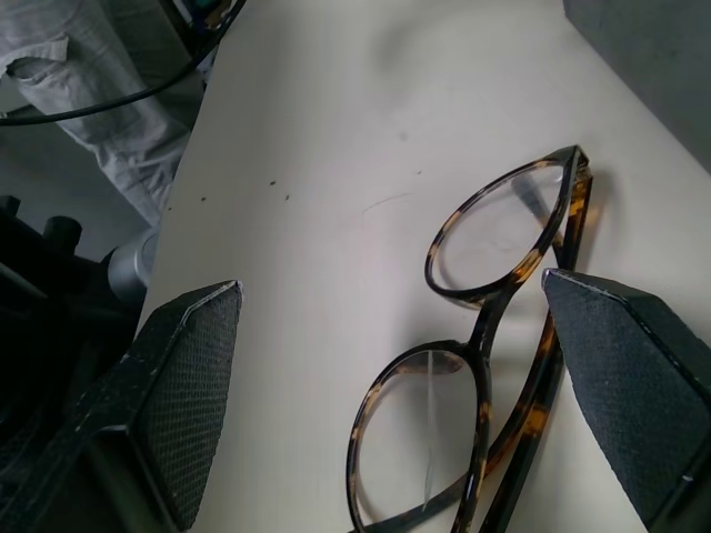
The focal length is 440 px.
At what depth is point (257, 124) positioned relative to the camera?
237 millimetres

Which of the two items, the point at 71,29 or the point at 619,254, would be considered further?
the point at 71,29

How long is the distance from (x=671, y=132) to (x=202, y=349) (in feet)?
0.525

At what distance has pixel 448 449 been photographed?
118 mm

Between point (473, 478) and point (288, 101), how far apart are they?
0.204 metres

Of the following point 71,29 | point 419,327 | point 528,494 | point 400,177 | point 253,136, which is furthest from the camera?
point 71,29

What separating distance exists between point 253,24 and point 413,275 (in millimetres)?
246

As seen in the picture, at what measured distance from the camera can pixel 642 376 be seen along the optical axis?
0.068m

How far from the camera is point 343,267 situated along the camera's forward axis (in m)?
0.166

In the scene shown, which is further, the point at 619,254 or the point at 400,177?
the point at 400,177

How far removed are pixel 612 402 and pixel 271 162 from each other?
17.9cm

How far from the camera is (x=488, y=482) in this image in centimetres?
11.0

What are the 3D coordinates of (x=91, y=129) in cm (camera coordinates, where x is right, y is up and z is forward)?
(-44.8, 23.6, 75.6)

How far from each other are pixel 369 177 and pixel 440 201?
36 millimetres

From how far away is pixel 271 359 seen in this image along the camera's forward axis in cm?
15.5

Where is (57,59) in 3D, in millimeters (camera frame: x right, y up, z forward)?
(-440, 310, 655)

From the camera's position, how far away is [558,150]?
146 mm

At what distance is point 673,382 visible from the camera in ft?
0.204

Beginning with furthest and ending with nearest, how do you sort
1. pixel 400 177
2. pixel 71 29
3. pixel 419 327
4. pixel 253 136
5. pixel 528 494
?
1. pixel 71 29
2. pixel 253 136
3. pixel 400 177
4. pixel 419 327
5. pixel 528 494

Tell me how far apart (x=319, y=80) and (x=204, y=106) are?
0.258 feet

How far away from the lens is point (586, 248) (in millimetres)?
135

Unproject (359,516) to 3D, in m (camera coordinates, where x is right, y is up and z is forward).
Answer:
(0.003, -0.067, 0.117)

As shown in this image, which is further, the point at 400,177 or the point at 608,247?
the point at 400,177
